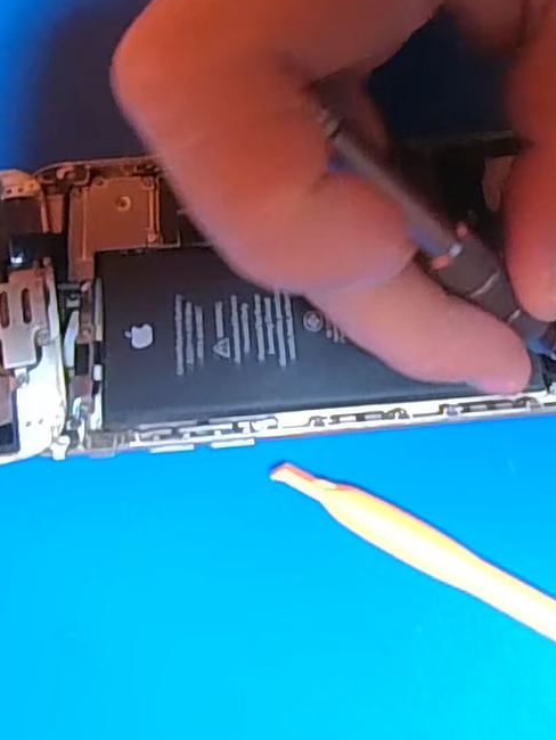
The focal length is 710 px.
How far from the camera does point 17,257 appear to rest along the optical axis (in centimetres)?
15.6

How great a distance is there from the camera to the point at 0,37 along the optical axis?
17.3 cm

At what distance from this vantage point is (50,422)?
155 millimetres

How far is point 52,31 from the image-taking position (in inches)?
6.71

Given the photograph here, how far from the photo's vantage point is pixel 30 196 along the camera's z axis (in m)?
0.16

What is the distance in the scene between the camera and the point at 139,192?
16.4cm

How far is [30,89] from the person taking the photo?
168mm

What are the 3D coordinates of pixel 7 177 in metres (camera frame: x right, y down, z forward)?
(-0.064, -0.046, 0.160)

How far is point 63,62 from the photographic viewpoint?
6.64 inches

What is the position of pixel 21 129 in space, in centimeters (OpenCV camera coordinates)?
(-6.4, -6.1, 16.7)

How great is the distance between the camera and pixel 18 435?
154 millimetres

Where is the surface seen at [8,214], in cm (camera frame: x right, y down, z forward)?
(-6.2, -3.7, 15.9)
